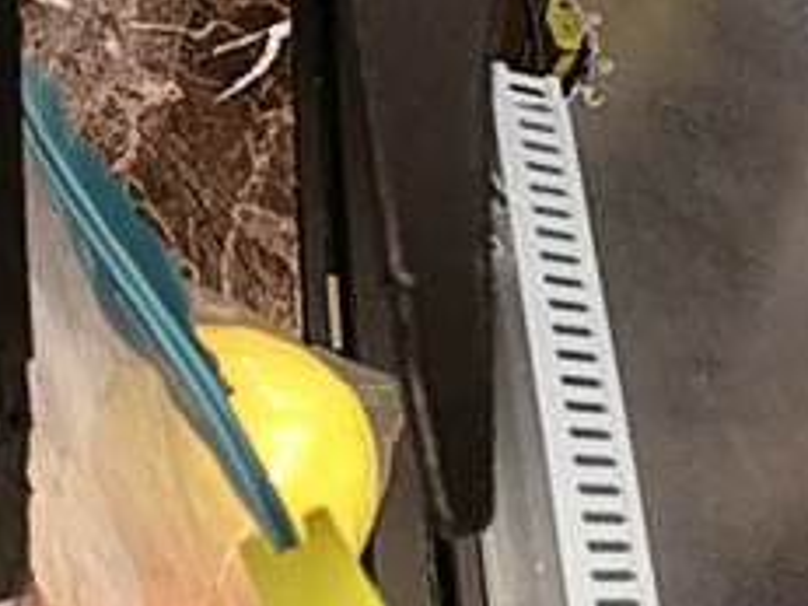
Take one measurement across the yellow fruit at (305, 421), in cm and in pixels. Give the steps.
Physical size ≈ 6.3 cm
Opposite edges: (254, 331), (370, 535)
Size in the image = √((370 − 254)² + (535 − 331)²) = 235 px
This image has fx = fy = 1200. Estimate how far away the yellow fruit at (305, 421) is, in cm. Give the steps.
Depth = focal length × physical size ÷ size in the image = 1200 × 6.3 ÷ 235 = 32.2 cm
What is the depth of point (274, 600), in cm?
8.0
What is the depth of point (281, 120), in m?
0.46
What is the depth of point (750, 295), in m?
0.51
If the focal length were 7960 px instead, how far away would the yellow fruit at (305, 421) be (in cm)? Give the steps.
Depth = focal length × physical size ÷ size in the image = 7960 × 6.3 ÷ 235 = 213.4 cm
